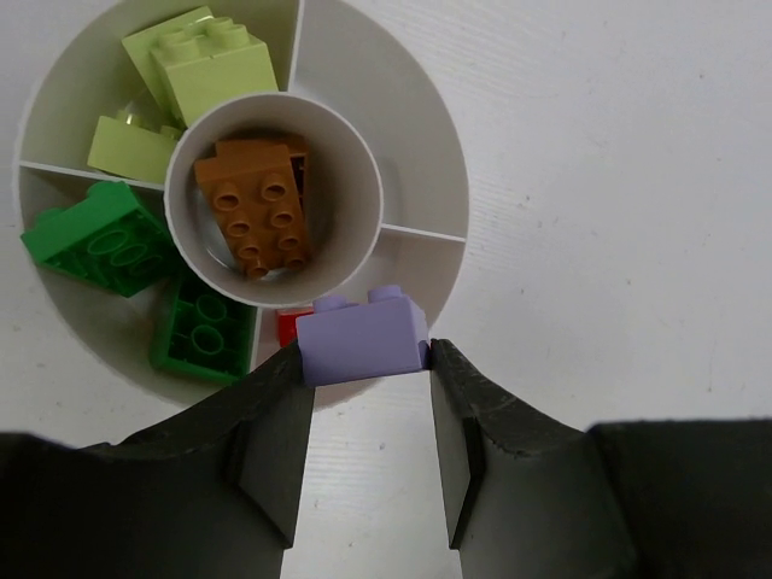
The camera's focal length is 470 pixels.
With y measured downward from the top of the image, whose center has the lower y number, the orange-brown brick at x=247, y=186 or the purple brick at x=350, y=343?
the orange-brown brick
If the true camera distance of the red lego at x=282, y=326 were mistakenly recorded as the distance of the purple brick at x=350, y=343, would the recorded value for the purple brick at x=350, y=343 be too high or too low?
too high
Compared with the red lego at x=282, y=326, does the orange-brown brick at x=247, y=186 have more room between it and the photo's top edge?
no
